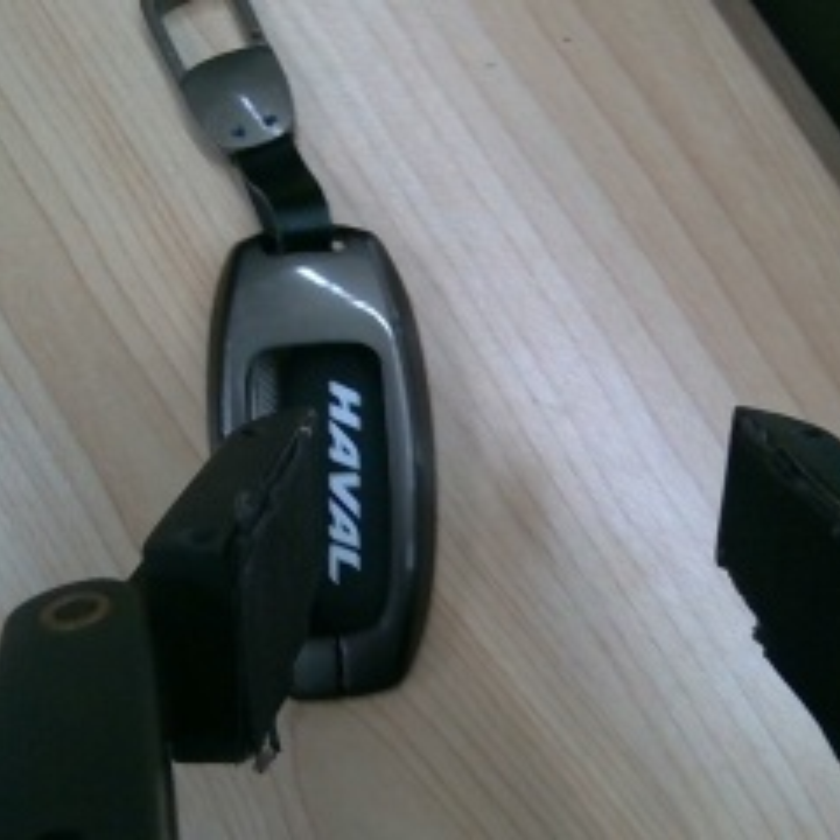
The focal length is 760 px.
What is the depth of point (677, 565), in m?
0.161
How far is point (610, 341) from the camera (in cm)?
16.4
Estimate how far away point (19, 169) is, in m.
0.156
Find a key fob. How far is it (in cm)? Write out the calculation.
Pixel: (316, 348)
Opposite edges: (299, 254), (354, 695)
Size in the image = sqrt((354 - 299)**2 + (695 - 254)**2) = 444 px
Physical size ~ 8.3 cm
Depth = focal length * physical size / size in the image = 760 * 8.3 / 444 = 14.2 cm
